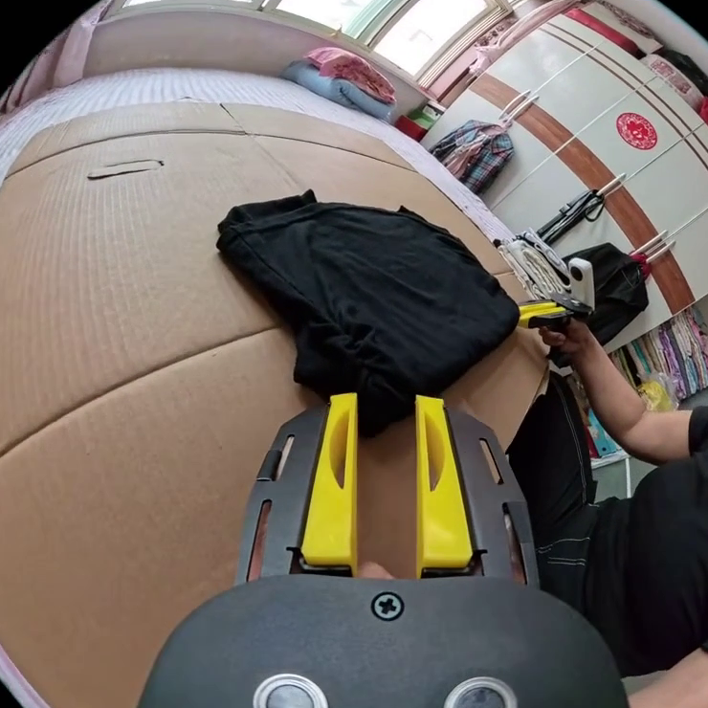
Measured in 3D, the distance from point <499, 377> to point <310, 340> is 48.0 cm.
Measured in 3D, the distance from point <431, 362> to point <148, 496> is 39.9 cm.
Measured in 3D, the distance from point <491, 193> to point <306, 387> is 382.8 cm.
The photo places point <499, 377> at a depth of 58.7 cm.
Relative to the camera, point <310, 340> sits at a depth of 34.0 cm.
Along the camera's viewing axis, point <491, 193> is 292.3 cm out.
